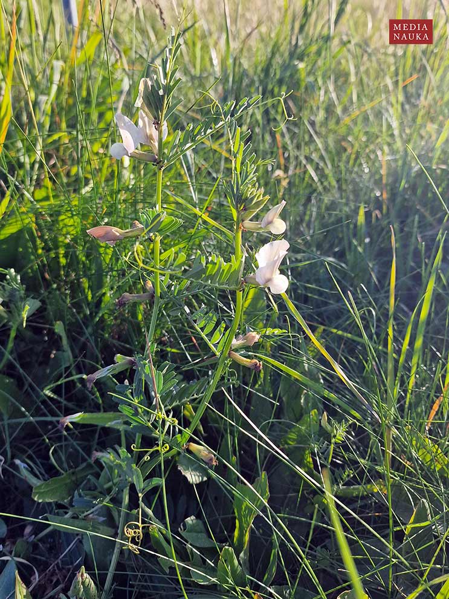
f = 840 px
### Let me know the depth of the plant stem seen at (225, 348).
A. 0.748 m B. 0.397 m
B

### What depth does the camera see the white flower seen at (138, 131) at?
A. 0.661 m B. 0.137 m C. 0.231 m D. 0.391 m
D

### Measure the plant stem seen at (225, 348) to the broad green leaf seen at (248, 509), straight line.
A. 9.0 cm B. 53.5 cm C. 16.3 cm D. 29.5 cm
A

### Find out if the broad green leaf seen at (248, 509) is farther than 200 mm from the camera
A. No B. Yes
B

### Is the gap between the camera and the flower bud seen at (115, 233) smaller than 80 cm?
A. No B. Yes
B

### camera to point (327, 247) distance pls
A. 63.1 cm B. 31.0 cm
A

